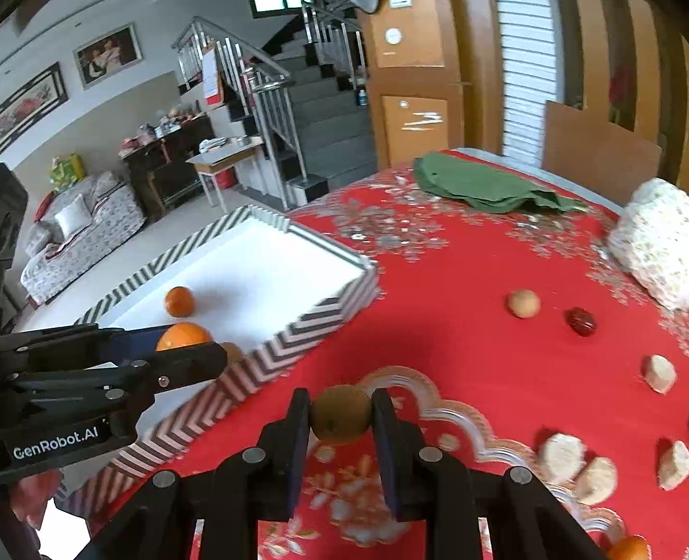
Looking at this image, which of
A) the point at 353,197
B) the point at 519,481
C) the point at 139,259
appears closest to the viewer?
the point at 519,481

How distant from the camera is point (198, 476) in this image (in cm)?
6.3

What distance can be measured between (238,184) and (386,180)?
288.3 cm

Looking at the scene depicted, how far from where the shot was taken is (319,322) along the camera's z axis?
21.1 cm

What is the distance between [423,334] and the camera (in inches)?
8.67

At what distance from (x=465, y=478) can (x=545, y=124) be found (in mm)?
1013

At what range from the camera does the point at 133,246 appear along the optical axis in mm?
2392

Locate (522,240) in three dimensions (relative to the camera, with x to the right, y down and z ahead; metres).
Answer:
(0.203, -0.052, 0.299)

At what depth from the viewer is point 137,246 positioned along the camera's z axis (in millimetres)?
2353

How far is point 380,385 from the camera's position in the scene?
19.2 centimetres

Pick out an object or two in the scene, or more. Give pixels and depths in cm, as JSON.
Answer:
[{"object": "crumpled green cloth", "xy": [487, 185], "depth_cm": 36.4}, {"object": "pale round fruit", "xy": [523, 302], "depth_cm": 20.6}, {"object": "small round brownish-green fruit", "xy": [340, 414], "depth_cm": 10.3}, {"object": "red floral tablecloth", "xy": [454, 317], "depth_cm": 22.9}]

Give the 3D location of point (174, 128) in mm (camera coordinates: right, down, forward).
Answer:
(-1767, -1693, 2527)

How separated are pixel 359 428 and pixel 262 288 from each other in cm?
20.8

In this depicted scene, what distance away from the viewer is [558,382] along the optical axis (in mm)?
168

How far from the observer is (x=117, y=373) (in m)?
0.08

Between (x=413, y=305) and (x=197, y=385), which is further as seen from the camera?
(x=413, y=305)

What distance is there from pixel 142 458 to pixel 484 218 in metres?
0.42

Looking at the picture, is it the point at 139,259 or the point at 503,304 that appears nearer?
the point at 503,304
